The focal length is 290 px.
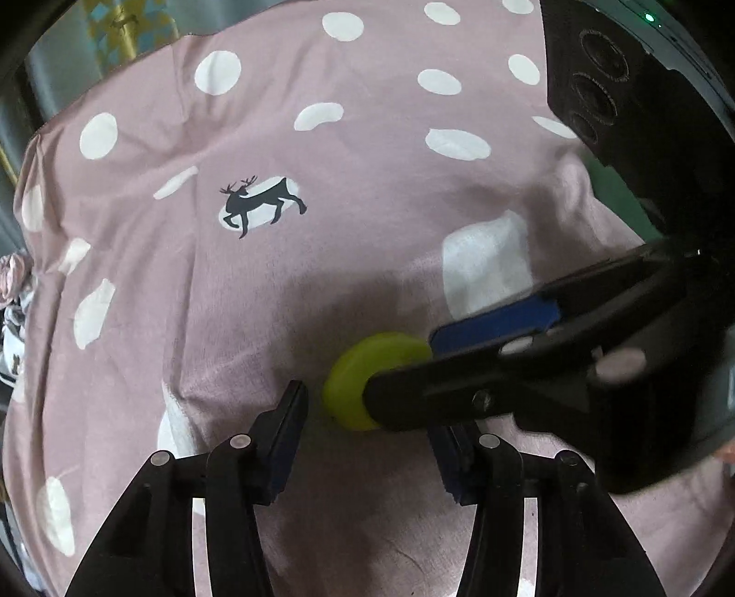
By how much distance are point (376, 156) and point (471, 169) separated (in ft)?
0.276

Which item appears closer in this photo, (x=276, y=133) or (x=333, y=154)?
(x=333, y=154)

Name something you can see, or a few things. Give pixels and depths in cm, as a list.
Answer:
- pink spotted cloth (368,137): 25.7 cm

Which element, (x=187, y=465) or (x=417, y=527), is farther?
(x=417, y=527)

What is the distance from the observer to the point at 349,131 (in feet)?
0.881

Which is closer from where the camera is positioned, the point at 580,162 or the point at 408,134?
the point at 580,162

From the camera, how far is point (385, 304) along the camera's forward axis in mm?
122

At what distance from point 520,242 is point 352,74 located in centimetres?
34.8

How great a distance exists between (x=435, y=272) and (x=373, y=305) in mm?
32

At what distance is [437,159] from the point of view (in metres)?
0.224

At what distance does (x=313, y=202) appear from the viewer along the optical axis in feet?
0.634

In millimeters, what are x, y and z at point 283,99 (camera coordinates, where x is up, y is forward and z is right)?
(269, 303, -111)

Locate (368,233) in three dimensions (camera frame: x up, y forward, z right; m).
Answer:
(0.039, 0.168, 0.001)

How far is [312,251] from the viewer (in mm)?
159

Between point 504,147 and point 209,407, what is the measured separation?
31.6cm

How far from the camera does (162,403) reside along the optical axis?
4.68 inches

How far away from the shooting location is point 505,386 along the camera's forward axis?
0.157 ft

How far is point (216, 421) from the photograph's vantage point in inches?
3.82
